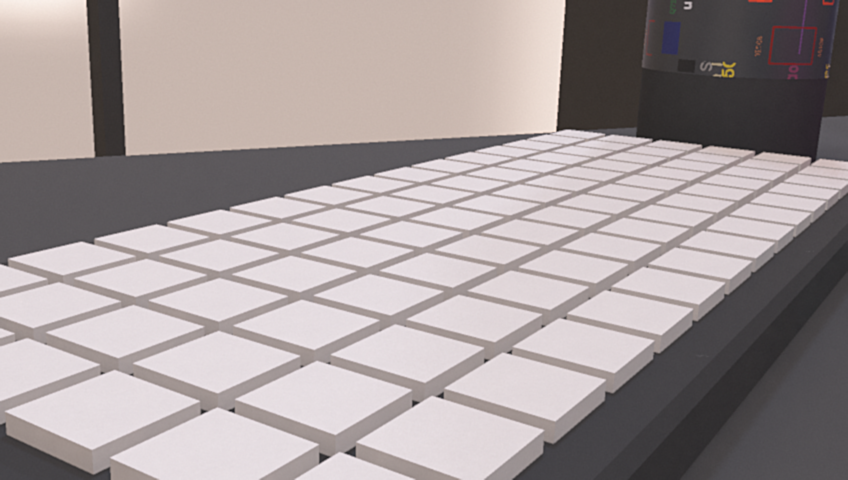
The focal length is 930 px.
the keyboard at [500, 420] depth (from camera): 0.113m
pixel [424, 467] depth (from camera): 0.102m
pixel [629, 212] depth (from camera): 0.234m
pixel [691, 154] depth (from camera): 0.320m
